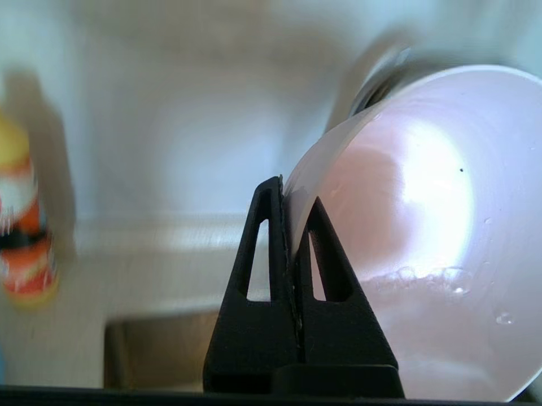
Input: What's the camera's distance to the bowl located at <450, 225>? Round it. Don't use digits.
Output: Eight inches
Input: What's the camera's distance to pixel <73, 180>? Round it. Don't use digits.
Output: Seventeen inches
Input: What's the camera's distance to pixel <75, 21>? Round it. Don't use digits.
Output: Thirteen inches
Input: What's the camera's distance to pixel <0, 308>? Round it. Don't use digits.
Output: Fifteen inches
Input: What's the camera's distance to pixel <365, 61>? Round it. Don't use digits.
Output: Eighteen inches
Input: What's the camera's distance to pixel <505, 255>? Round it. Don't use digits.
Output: Eight inches
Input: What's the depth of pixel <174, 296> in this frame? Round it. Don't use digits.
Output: Eighteen inches
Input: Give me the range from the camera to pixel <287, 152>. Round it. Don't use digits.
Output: Twenty inches
